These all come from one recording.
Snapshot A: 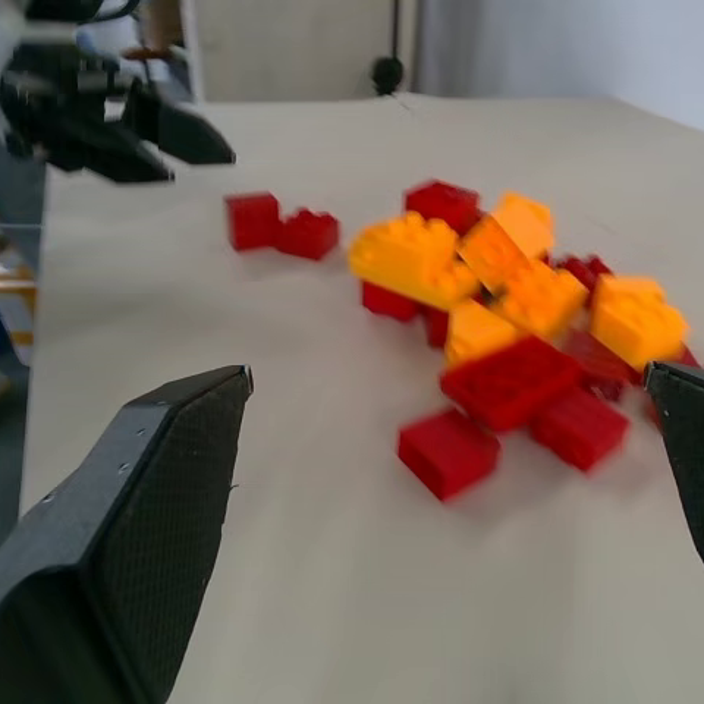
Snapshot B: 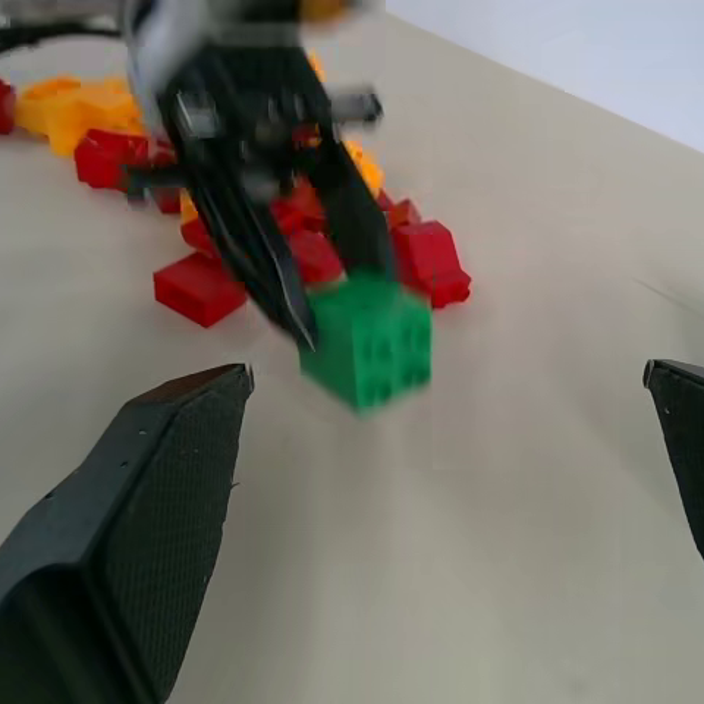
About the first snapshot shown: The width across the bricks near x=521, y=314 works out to 3.9 centimeters.
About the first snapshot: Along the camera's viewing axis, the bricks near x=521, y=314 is 29.5 centimeters out.
